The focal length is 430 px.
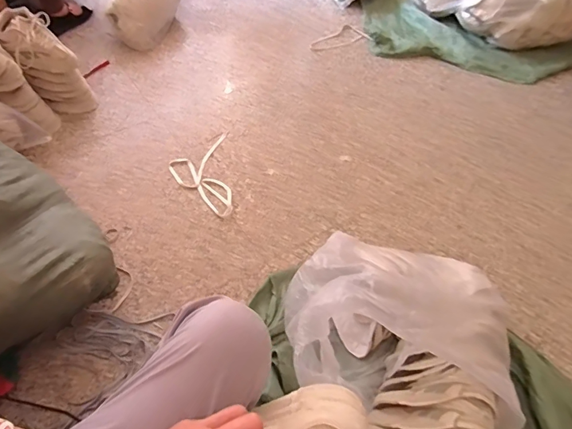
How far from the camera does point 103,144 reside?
1.20 metres

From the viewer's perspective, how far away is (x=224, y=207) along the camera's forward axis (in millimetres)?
1150

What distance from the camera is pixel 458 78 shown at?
1.64 meters

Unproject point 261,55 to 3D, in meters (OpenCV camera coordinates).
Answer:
(-0.106, -0.586, 1.588)

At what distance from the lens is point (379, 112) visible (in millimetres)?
1486

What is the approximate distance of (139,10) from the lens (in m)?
1.45

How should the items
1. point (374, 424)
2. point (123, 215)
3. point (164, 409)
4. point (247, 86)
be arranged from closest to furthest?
point (164, 409)
point (374, 424)
point (123, 215)
point (247, 86)

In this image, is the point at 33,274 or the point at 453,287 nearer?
the point at 33,274

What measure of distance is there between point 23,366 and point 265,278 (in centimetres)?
56.5

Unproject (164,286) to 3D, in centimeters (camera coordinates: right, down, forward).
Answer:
(-29.6, 17.2, 98.9)

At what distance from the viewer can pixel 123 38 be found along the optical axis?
1.47 m

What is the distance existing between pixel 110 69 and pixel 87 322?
3.043ft

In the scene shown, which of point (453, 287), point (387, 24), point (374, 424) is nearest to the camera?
point (374, 424)

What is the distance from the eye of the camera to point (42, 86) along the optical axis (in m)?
1.17

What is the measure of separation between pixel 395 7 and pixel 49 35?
1394mm

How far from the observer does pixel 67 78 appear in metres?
1.19

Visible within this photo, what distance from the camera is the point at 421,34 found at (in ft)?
5.75

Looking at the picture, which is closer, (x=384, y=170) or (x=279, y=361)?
(x=279, y=361)

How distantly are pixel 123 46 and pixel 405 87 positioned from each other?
1009 millimetres

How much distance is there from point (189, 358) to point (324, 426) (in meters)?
0.14

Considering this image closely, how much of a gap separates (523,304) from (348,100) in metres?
0.79

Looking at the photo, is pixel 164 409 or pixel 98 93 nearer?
pixel 164 409

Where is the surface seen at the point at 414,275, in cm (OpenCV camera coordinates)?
(25.7, 12.8, 96.4)
